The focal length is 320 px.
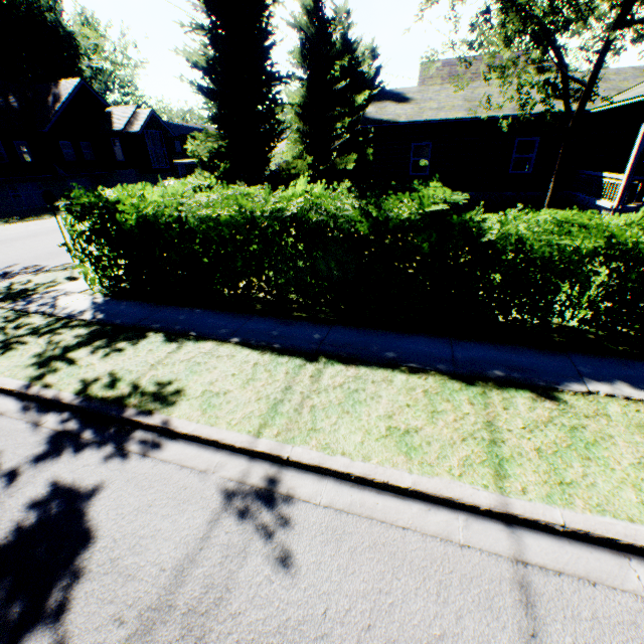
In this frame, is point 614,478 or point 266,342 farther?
point 266,342

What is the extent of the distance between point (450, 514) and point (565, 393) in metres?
2.61

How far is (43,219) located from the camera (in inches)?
821

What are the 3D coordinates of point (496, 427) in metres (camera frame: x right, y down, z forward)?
(2.13, 1.28, 3.93)

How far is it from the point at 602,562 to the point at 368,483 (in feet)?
6.63

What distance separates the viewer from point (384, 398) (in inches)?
175

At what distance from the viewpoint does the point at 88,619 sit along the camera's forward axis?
249 cm

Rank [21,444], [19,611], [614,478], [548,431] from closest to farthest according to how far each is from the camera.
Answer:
[19,611] < [614,478] < [548,431] < [21,444]

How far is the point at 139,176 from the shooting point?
33.4 meters

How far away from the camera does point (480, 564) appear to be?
2.74m

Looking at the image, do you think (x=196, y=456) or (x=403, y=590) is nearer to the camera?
(x=403, y=590)

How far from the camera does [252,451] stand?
3787 millimetres

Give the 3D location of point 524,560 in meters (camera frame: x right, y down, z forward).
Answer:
(1.73, 2.04, 2.75)

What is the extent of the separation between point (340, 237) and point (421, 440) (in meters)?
3.60

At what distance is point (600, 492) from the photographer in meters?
3.14

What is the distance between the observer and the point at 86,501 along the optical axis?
3.37 meters

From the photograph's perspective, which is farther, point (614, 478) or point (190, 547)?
point (614, 478)

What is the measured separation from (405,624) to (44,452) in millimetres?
4374

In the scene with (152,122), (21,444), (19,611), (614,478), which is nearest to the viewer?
(19,611)

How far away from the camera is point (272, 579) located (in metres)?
2.69

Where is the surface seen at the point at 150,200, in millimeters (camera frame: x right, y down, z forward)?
(-3848, -2720, 7223)

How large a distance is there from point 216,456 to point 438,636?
2.66 m

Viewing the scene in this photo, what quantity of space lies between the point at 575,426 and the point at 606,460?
0.49 meters
